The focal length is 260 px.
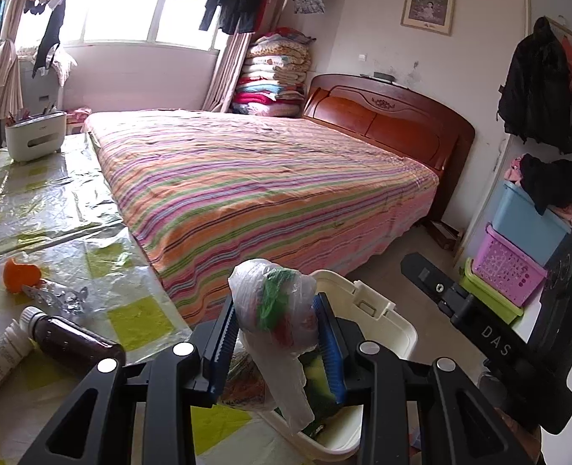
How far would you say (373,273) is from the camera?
1271 millimetres

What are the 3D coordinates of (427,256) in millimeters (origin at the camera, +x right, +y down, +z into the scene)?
(955, 159, 1562)

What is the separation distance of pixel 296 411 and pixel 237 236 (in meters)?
0.353

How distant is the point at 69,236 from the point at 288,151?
0.803m

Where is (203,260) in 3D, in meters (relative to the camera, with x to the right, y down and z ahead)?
(-0.130, 0.044, 0.396)

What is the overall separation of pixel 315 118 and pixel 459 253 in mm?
1783

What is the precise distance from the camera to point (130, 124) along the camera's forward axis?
35.01 inches

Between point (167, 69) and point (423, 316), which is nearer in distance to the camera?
point (423, 316)

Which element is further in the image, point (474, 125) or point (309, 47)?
point (309, 47)

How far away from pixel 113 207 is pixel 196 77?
2.736 m

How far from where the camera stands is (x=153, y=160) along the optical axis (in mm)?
575

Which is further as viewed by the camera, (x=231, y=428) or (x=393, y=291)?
(x=393, y=291)

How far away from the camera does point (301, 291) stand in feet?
0.345

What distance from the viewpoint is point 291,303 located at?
0.098 metres

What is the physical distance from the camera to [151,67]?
6.537 ft

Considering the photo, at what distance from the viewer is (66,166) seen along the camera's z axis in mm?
453

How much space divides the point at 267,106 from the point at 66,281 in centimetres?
250.1

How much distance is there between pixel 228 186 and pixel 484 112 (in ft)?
6.867

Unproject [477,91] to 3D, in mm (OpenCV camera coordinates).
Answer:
(1530, -1115, 1413)

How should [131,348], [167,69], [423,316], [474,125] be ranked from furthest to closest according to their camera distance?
[167,69], [474,125], [423,316], [131,348]

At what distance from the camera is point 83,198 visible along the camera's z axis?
1.189 ft

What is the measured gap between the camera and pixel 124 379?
6.1 cm

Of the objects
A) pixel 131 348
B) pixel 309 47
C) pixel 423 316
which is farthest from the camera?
pixel 309 47
